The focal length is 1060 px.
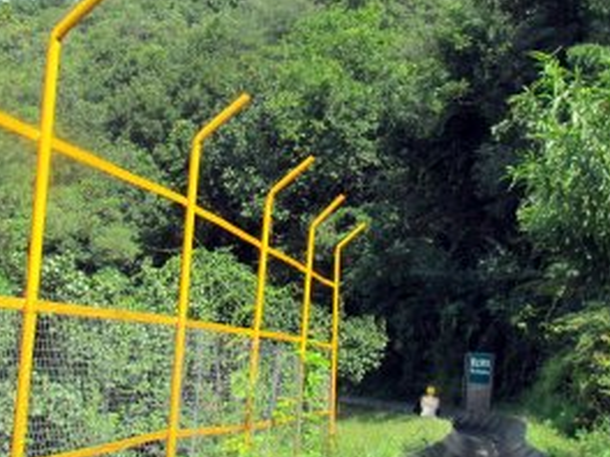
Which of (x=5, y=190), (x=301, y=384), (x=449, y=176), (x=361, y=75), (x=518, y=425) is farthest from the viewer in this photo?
(x=361, y=75)

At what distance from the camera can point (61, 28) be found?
3671 mm

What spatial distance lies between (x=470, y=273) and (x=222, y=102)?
12.1m

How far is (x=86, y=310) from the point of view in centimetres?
411

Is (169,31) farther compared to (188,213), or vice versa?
(169,31)

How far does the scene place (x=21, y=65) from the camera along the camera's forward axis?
25.6 metres

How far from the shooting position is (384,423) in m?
20.9

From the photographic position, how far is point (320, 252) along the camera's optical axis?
89.4 feet

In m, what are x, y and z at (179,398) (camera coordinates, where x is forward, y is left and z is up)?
(5.33, 0.64, -0.86)

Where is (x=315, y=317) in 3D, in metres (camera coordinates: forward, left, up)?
(18.06, -0.17, -1.51)

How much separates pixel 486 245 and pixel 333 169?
5371 millimetres

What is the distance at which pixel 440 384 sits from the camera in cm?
2755

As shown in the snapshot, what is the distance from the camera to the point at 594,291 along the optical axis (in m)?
8.96

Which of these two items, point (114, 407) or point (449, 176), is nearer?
point (114, 407)

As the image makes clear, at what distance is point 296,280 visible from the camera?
25.9 m

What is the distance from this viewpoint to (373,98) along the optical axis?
29.9 meters

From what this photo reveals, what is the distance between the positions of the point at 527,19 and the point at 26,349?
2003 centimetres

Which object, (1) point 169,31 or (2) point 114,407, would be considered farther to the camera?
(1) point 169,31

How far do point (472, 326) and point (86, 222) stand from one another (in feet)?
58.7

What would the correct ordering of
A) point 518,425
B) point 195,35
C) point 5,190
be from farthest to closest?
point 195,35, point 518,425, point 5,190

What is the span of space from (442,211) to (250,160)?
22.5 ft

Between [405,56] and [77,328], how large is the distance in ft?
92.5

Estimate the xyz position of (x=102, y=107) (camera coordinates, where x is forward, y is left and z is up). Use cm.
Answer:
(3428, 659, 395)
